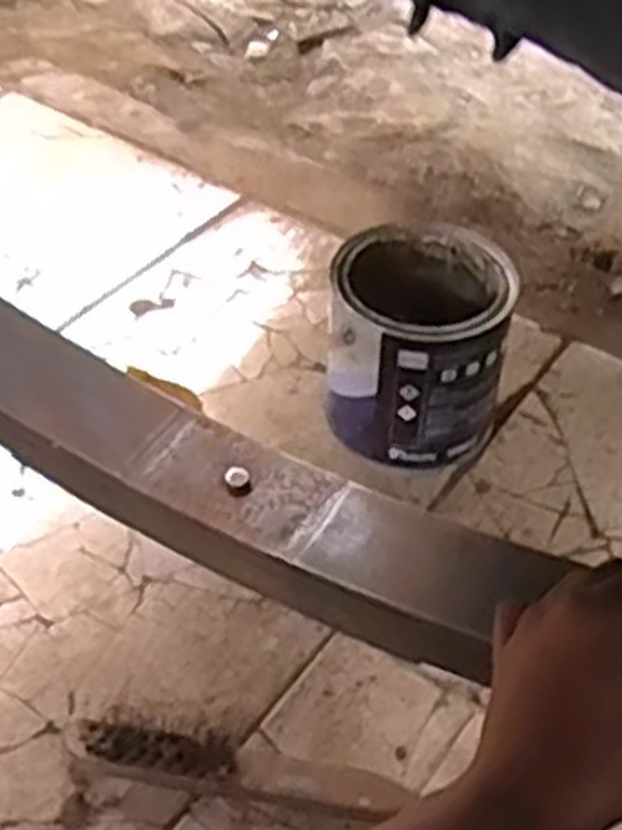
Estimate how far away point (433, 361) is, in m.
0.81
